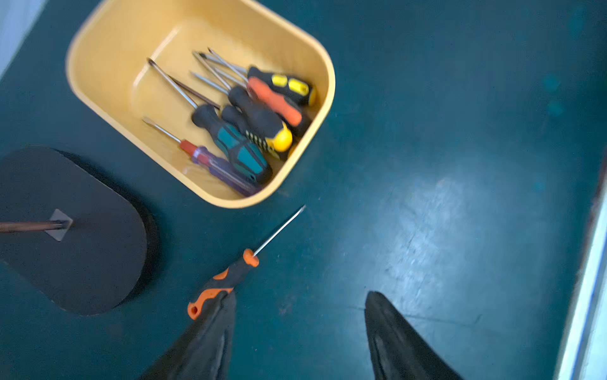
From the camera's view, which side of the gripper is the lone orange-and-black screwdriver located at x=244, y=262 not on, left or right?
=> right
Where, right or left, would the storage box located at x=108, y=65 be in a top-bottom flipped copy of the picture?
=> left
